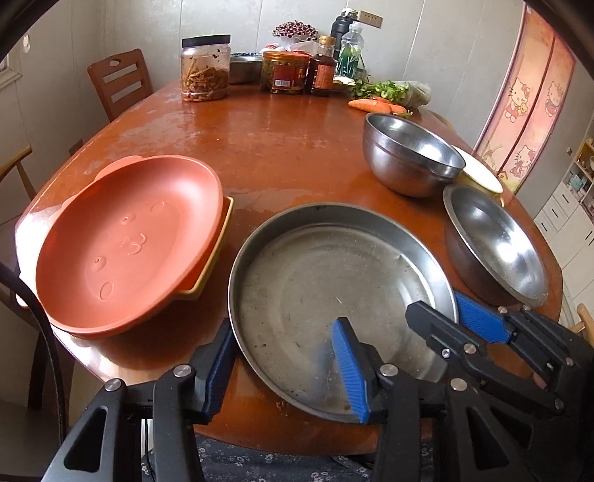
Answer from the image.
> Give me the depth of the orange plate seen at (128, 244). No need to be exact.
0.14m
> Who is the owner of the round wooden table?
The photo cannot tell.
> Work out how far the spot at pixel (135, 118) is from the spot at pixel (165, 113). No need to be exact.
0.06m
> the flat steel pan seen at (342, 296) or the spot at pixel (238, 449) nearer to camera
the flat steel pan seen at (342, 296)
> what's the real distance the flat steel pan seen at (342, 296) to the orange plate seen at (128, 244)
No need to be exact.
0.15m
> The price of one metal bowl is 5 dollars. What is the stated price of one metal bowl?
5 dollars.
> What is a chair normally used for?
Sitting on.
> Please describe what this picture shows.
Black gripper jaws with blue pads extend over a reddish-brown table holding metal bowls, a shallow metal pan, an orange plastic dish, jars and vegetables.
